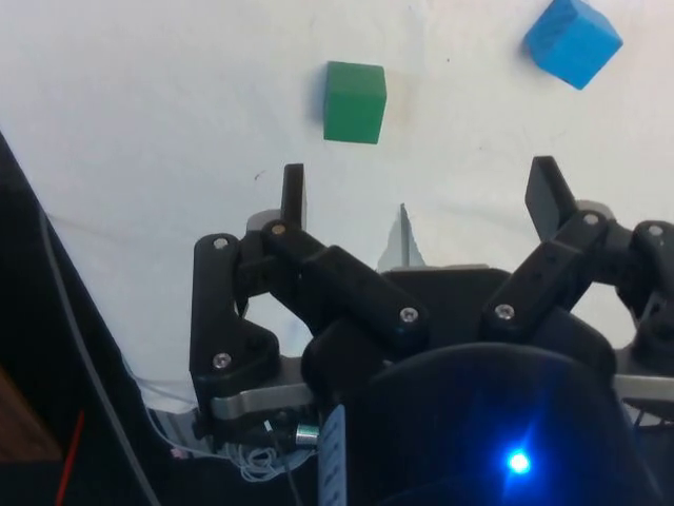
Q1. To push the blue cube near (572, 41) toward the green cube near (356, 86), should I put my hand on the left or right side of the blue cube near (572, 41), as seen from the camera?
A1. Right.

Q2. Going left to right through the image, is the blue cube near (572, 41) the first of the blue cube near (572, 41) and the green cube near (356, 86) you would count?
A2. No.

